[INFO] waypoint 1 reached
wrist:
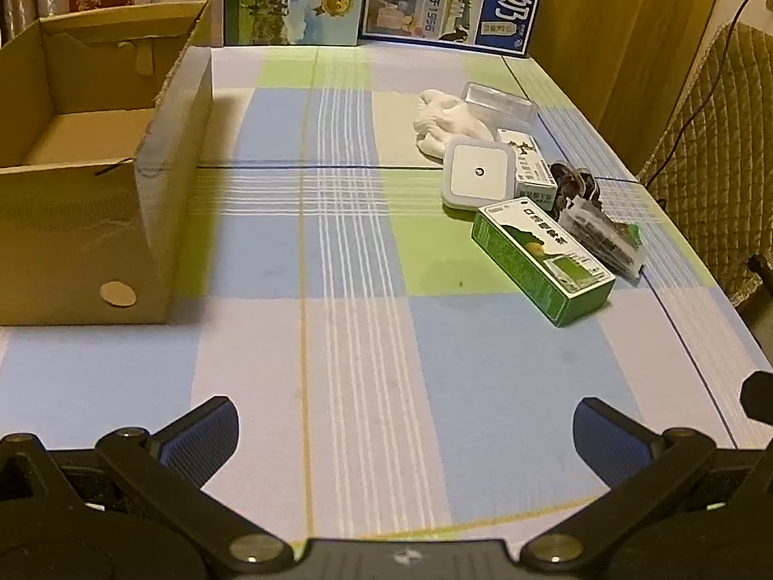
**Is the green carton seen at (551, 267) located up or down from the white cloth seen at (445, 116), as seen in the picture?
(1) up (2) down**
(2) down

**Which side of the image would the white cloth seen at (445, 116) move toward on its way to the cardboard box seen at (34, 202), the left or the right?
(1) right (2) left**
(2) left

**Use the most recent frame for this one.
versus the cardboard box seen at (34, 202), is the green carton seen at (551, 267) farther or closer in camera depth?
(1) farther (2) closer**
(1) farther

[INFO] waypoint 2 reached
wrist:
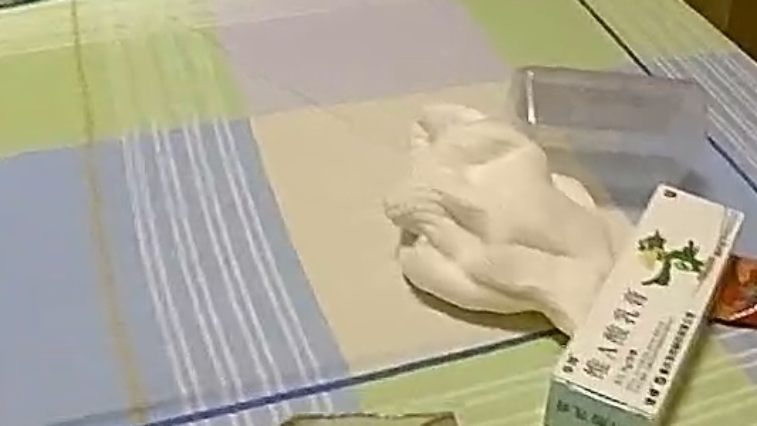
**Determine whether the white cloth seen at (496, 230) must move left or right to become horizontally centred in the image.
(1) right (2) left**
(2) left

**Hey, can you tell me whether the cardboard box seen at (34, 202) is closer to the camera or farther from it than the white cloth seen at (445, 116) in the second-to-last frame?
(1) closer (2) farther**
(1) closer

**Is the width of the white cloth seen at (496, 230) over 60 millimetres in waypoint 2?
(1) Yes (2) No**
(1) Yes

